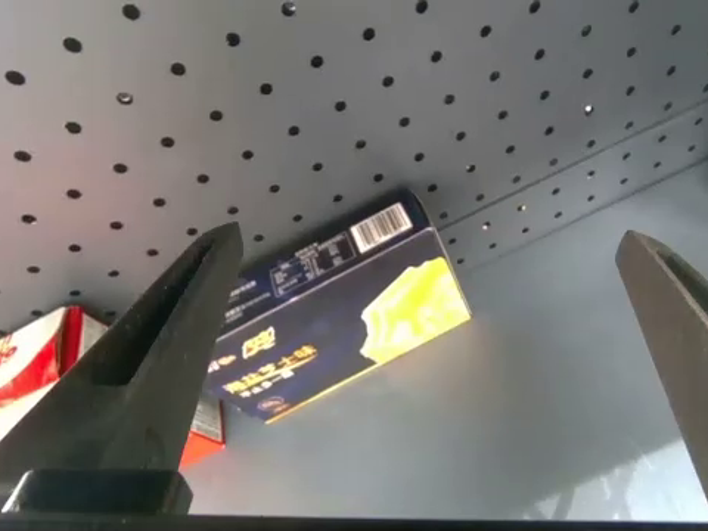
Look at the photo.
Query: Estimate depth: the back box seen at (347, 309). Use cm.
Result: Its depth is about 27 cm.
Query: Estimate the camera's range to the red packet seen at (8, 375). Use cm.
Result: The camera is 25 cm from the red packet seen at (8, 375).
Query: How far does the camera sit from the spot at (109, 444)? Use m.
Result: The camera is 0.07 m from the spot at (109, 444).
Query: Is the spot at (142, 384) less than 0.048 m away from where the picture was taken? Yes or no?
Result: no
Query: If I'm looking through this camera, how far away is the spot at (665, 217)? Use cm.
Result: About 31 cm.
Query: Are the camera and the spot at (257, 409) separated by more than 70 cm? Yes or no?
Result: no
